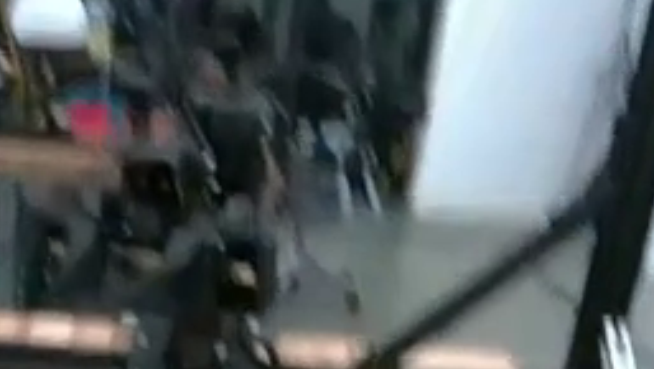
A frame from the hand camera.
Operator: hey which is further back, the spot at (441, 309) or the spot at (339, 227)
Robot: spot at (339, 227)
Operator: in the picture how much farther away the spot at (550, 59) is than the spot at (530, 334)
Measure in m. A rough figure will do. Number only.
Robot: 1.4
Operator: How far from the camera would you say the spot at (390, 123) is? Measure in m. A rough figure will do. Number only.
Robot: 4.6
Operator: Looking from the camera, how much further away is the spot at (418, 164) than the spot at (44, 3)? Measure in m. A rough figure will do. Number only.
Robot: 2.7
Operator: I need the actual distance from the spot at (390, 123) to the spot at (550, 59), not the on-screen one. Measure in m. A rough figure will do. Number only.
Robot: 0.9
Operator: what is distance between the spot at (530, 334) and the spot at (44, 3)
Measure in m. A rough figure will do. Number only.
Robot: 2.2
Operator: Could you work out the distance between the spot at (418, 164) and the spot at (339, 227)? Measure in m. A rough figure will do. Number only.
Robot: 0.5
